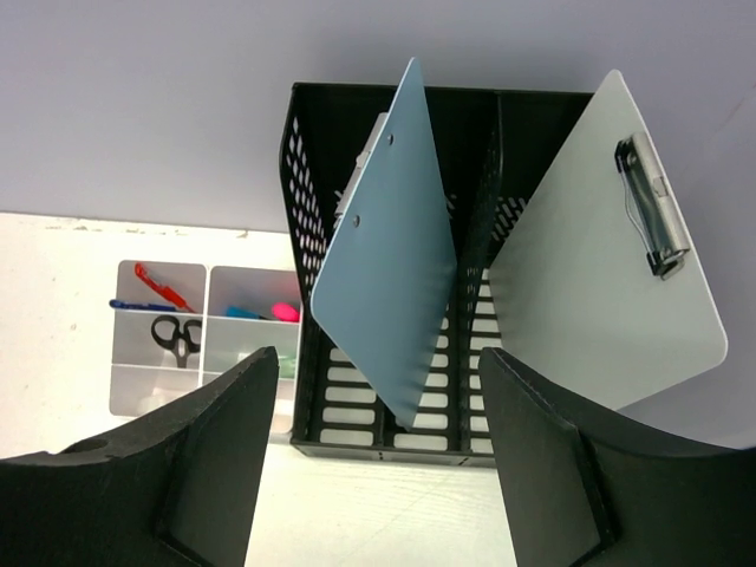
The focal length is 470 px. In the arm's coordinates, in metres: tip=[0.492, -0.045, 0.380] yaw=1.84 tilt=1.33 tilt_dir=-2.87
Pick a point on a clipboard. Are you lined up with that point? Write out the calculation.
Clipboard: pixel (605, 306)
Spot straight below the gripper: (387, 482)
Error right in the picture ≈ 0.164 m
Error up in the picture ≈ 0.097 m
Picture right, in the arm's axes = (cos(yaw), sin(yaw)) = (cos(1.84), sin(1.84)) = (-0.266, 0.964)
Picture up, in the arm's axes = (-sin(yaw), cos(yaw)) = (-0.964, -0.266)
Move = error right × picture right + error up × picture up = 0.164 × (-0.266, 0.964) + 0.097 × (-0.964, -0.266) = (-0.137, 0.132) m
Goal = tip + move = (0.492, -0.045) + (-0.137, 0.132) = (0.355, 0.087) m
Distance to move = √((-0.137)² + 0.132²) = 0.190 m
Lined up (within 0.02 m)? 0.190 ≥ 0.02, so no
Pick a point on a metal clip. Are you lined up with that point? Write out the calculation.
Metal clip: pixel (652, 209)
Spot straight below the gripper: (387, 482)
Error right in the picture ≈ 0.169 m
Error up in the picture ≈ 0.127 m
Picture right, in the arm's axes = (cos(yaw), sin(yaw)) = (cos(1.84), sin(1.84)) = (-0.266, 0.964)
Picture up, in the arm's axes = (-sin(yaw), cos(yaw)) = (-0.964, -0.266)
Move = error right × picture right + error up × picture up = 0.169 × (-0.266, 0.964) + 0.127 × (-0.964, -0.266) = (-0.167, 0.129) m
Goal = tip + move = (0.492, -0.045) + (-0.167, 0.129) = (0.325, 0.084) m
Distance to move = √((-0.167)² + 0.129²) = 0.211 m
Lined up (within 0.02 m)? 0.211 ≥ 0.02, so no
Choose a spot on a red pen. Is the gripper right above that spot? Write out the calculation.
Red pen: pixel (167, 292)
Spot straight below the gripper: (387, 482)
Error right in the picture ≈ -0.230 m
Error up in the picture ≈ 0.179 m
Picture right, in the arm's axes = (cos(yaw), sin(yaw)) = (cos(1.84), sin(1.84)) = (-0.266, 0.964)
Picture up, in the arm's axes = (-sin(yaw), cos(yaw)) = (-0.964, -0.266)
Move = error right × picture right + error up × picture up = -0.230 × (-0.266, 0.964) + 0.179 × (-0.964, -0.266) = (-0.111, -0.269) m
Goal = tip + move = (0.492, -0.045) + (-0.111, -0.269) = (0.381, -0.314) m
Distance to move = √((-0.111)² + (-0.269)²) = 0.291 m
Lined up (within 0.02 m)? 0.291 ≥ 0.02, so no
